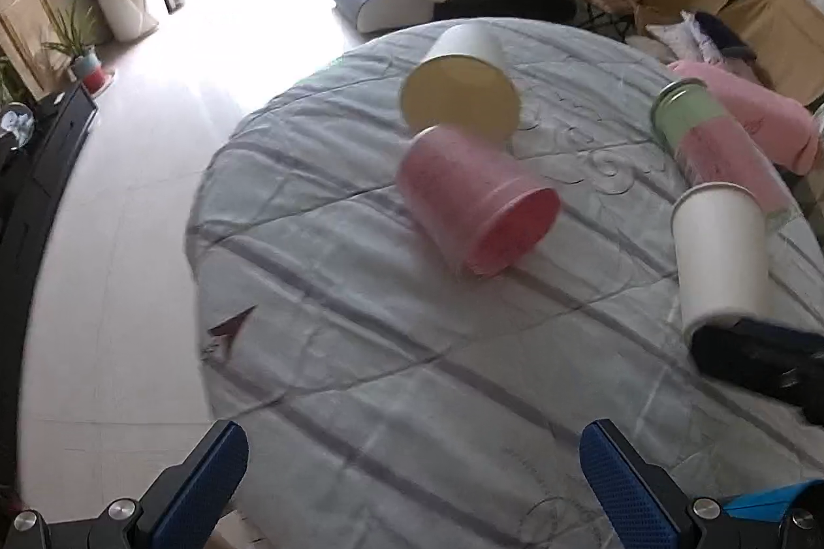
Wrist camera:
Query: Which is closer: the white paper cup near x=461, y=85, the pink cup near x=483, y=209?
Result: pink cup
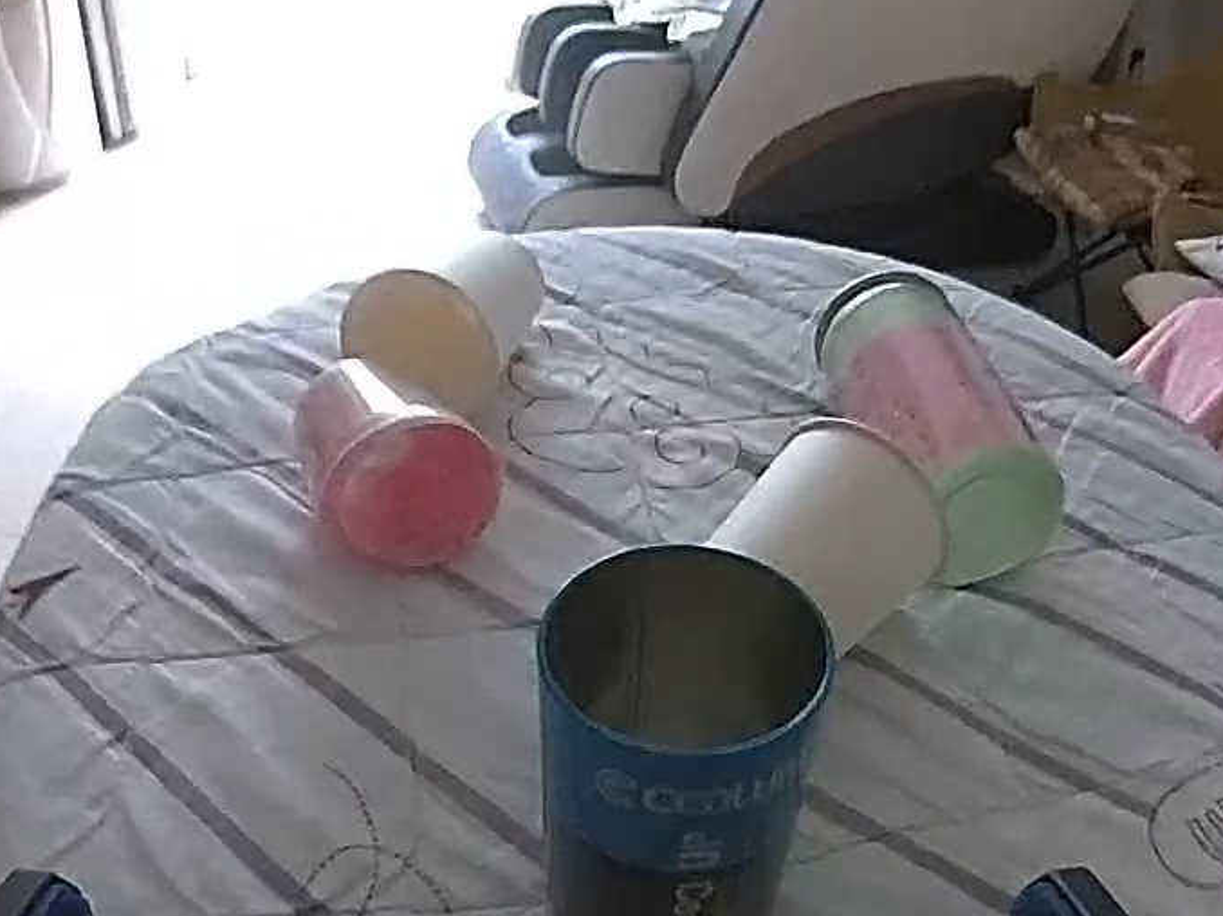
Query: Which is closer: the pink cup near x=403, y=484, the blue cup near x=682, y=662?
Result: blue cup
